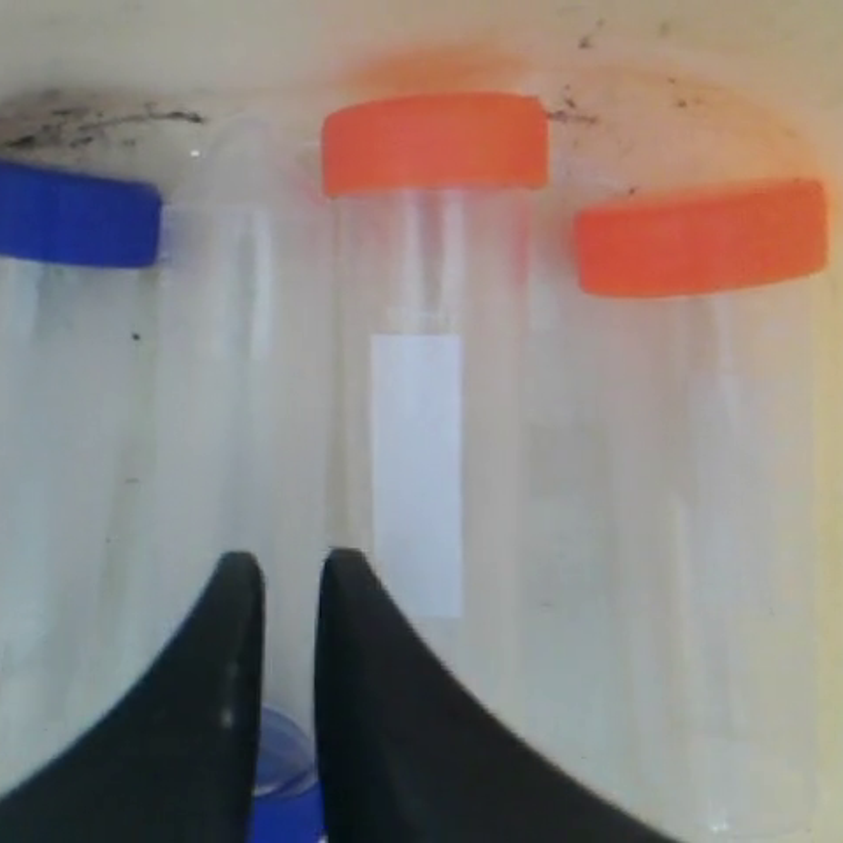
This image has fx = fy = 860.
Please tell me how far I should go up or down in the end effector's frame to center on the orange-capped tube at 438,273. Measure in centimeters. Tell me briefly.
It's 4.0 cm up.
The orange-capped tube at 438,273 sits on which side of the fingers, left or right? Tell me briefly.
Going by the photo, right.
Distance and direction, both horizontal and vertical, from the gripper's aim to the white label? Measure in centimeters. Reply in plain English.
2.0 cm right and 2.5 cm up to line up with the white label.
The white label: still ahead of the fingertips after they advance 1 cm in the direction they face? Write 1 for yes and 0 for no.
1
